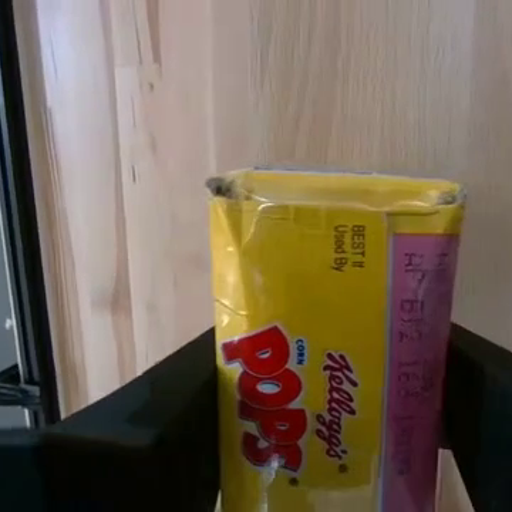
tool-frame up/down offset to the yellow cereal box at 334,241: up: 1.3 inches
